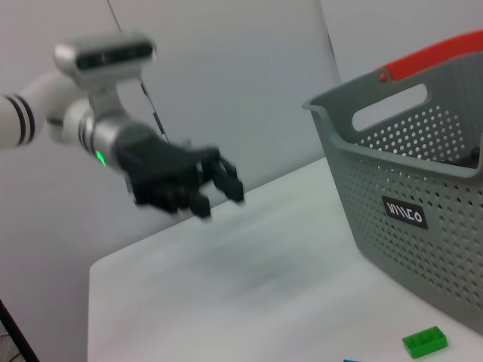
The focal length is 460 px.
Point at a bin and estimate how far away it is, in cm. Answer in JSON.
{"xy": [407, 173], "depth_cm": 37.3}
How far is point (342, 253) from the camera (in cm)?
58.0
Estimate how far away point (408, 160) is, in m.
0.359
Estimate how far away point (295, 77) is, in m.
0.925
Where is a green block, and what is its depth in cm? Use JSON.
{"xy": [424, 341], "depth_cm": 38.5}
